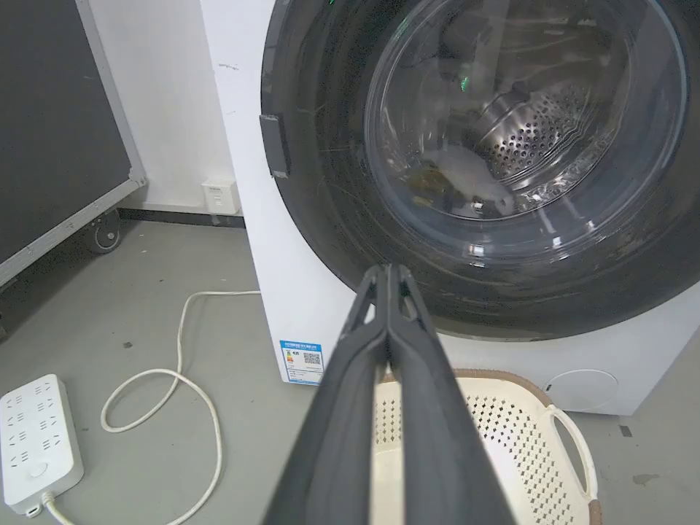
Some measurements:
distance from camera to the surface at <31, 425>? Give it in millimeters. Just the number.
632
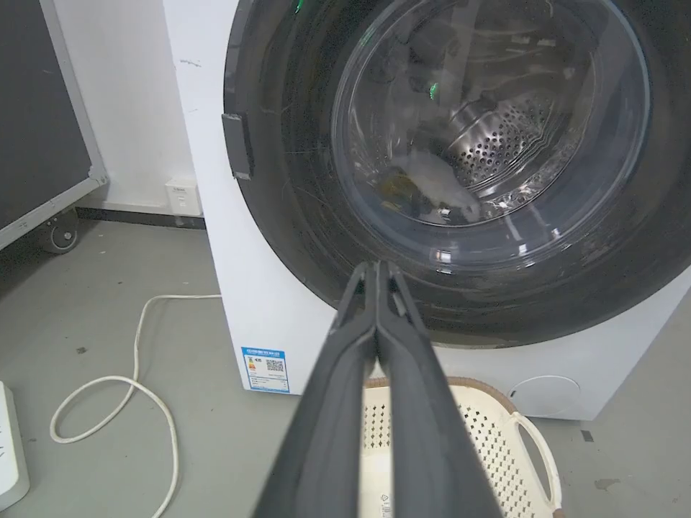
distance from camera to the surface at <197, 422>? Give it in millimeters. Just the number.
619
